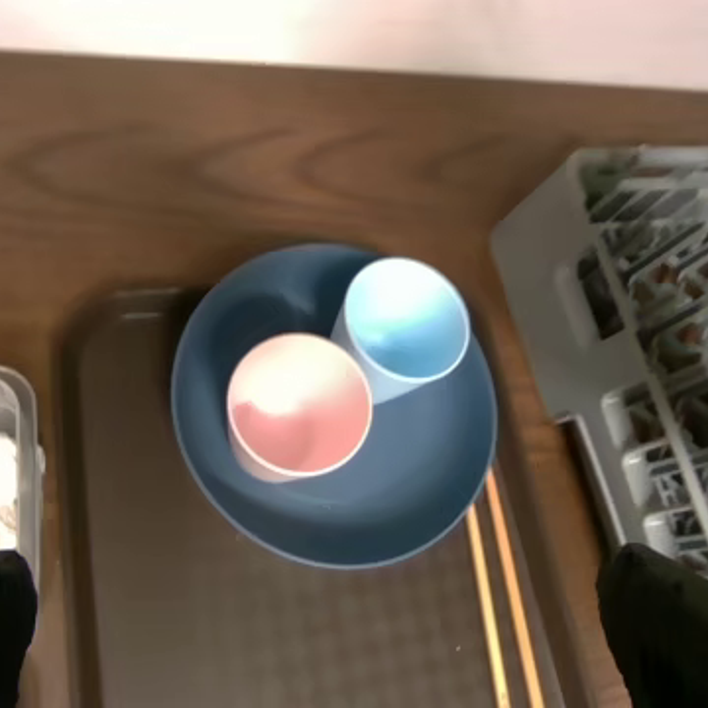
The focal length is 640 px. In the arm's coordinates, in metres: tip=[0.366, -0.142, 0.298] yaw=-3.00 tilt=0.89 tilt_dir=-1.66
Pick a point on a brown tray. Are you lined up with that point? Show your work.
Brown tray: at (211, 626)
Where the gripper would land if lowered vertically: (171, 611)
Gap right in the image: about 0.023 m
Gap up in the image: about -0.007 m
Image right, in the arm's axes = (cos(yaw), sin(yaw)) = (cos(-3.00), sin(-3.00)) = (-0.990, -0.141)
Image up, in the arm's axes = (-sin(yaw), cos(yaw)) = (0.141, -0.990)
Move = gap right * image right + gap up * image up = 0.023 * (-0.990, -0.141) + (-0.007) * (0.141, -0.990) = (-0.024, 0.004) m
New position = tip + move = (0.366, -0.142) + (-0.024, 0.004) = (0.342, -0.138) m
Length of the move = sqrt((-0.024)^2 + 0.004^2) = 0.024 m
Lined up (within 0.02 m)? 0.024 >= 0.02, so no
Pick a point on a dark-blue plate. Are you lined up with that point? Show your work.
Dark-blue plate: at (356, 518)
Where the gripper would land if lowered vertically: (171, 611)
Gap right in the image: about 0.108 m
Gap up in the image: about 0.056 m
Image right, in the arm's axes = (cos(yaw), sin(yaw)) = (cos(-3.00), sin(-3.00)) = (-0.990, -0.141)
Image up, in the arm's axes = (-sin(yaw), cos(yaw)) = (0.141, -0.990)
Move = gap right * image right + gap up * image up = 0.108 * (-0.990, -0.141) + 0.056 * (0.141, -0.990) = (-0.099, -0.071) m
New position = tip + move = (0.366, -0.142) + (-0.099, -0.071) = (0.267, -0.213) m
Length of the move = sqrt((-0.099)^2 + (-0.071)^2) = 0.122 m
Lined up (within 0.02 m)? 0.122 >= 0.02, so no
